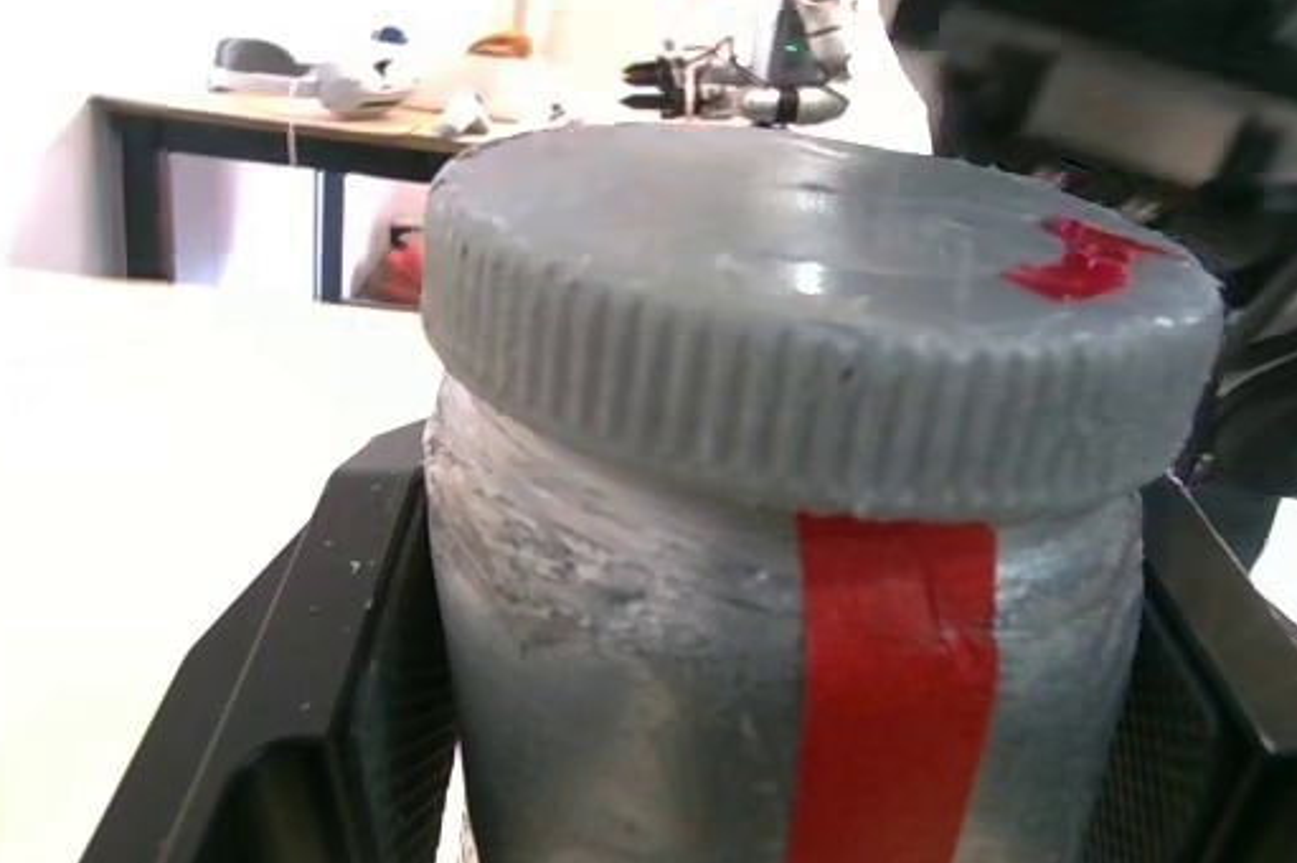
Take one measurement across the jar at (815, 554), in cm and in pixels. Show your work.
Real size ≈ 4.6 cm
Endpoints: (432, 554), (1140, 554)
Size in the image = 1140 - 432 = 708 px
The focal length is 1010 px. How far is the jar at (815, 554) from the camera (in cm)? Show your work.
Distance from the camera = focal length · real size / size in the image = 1010 · 4.6 / 708 = 6.6 cm
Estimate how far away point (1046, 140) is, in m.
0.117
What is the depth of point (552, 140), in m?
0.078
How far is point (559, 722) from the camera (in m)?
0.061
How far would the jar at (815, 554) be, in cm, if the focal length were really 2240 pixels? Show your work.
Distance from the camera = focal length · real size / size in the image = 2240 · 4.6 / 708 = 14.6 cm
